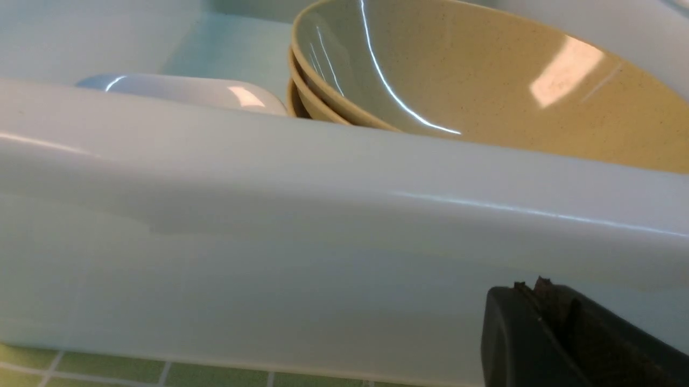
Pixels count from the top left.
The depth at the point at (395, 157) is 136 mm.
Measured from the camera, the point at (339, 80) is 307 mm away.
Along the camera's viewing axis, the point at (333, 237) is 138 mm out.
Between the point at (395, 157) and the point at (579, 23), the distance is 343 mm.
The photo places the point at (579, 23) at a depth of 398 mm.
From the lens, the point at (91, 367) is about 216 mm away.
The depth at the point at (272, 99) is 292 mm.
